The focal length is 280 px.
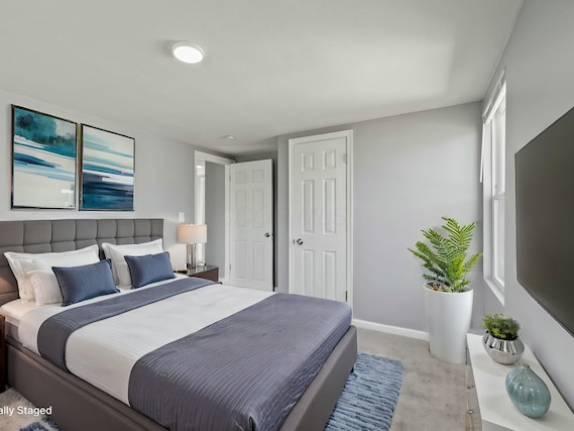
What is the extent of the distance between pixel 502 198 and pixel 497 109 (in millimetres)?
737

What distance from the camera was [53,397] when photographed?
1718 millimetres

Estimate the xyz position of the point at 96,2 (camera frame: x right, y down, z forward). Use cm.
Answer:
(-97, -108, 142)

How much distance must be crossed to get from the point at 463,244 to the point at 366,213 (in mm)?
1027

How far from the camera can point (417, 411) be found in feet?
6.30

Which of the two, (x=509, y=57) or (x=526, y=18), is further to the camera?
(x=509, y=57)

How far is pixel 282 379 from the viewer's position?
131 cm

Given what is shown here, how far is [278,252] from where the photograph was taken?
12.9ft

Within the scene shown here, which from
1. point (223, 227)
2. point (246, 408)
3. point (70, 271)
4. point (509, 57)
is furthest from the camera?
point (223, 227)

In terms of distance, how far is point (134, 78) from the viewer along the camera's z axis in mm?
2227

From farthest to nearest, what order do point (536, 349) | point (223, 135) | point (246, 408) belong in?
point (223, 135), point (536, 349), point (246, 408)

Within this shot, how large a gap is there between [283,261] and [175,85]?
2481 millimetres

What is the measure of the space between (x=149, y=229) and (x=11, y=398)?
1.91 meters

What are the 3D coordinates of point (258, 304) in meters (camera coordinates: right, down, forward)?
(-0.23, 0.72, 2.30)

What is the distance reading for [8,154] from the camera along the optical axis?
2410 mm

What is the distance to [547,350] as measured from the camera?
125 cm

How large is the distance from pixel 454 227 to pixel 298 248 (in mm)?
1819

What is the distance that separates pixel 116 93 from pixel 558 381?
340 centimetres

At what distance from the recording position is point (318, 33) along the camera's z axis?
172 centimetres

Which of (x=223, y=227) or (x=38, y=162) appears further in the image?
(x=223, y=227)

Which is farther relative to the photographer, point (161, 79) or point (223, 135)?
point (223, 135)

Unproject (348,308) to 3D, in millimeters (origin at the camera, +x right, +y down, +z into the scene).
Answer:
(502, 759, 2319)

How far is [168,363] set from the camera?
53.8 inches
